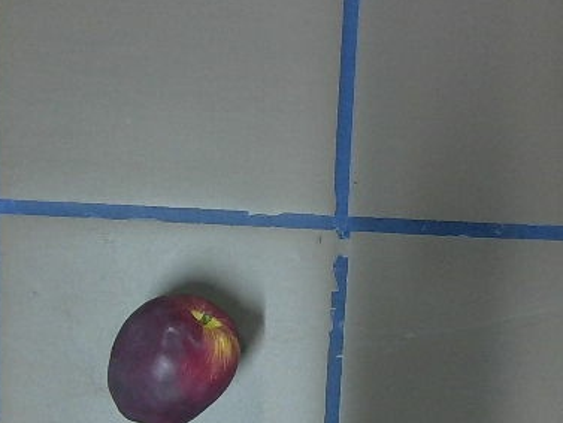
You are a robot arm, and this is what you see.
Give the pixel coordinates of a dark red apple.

(170, 359)

